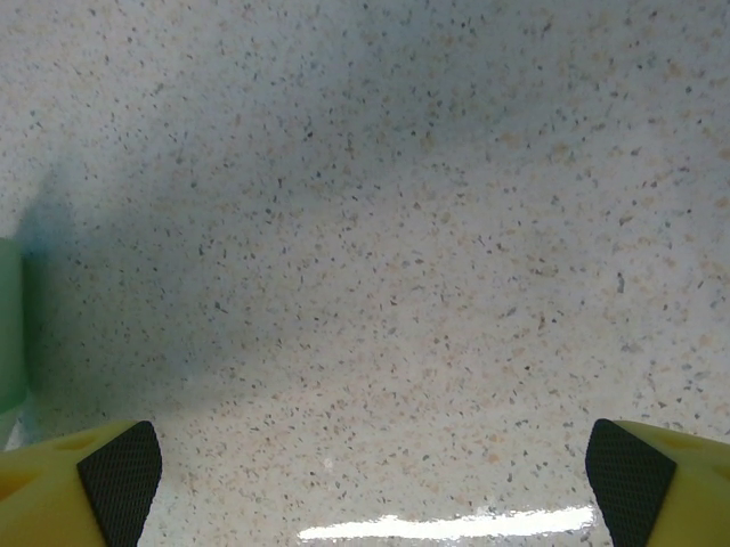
[request] Can you tell how far the bare table located at (376, 285) is from the camera, in mm?
[reply] Around 208 mm.
[request] Give me the depth of the paper located at (9, 325). Answer in mm.
[reply] It's roughly 283 mm from the lens.
[request] camera to the point at (423, 158) longer than camera to the point at (258, 262)? (Y/N)
[reply] N
